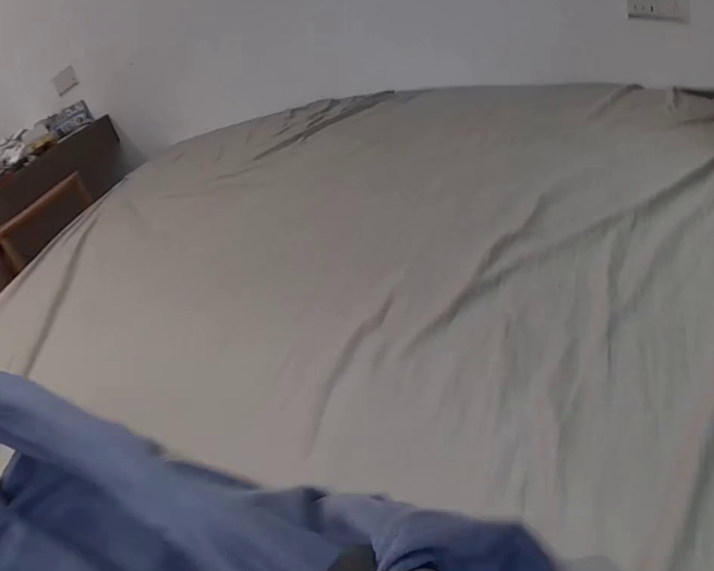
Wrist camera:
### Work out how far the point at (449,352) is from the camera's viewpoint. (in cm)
Depth: 36.6 centimetres.

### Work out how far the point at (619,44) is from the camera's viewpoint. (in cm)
Depth: 93.0 centimetres.

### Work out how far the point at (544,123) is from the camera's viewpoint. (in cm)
Depth: 79.2 centimetres.

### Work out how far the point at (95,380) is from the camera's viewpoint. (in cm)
Depth: 48.6 centimetres.

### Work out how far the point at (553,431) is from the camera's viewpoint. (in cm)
Depth: 27.7 centimetres.

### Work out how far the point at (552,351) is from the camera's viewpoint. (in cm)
Depth: 33.6 centimetres.

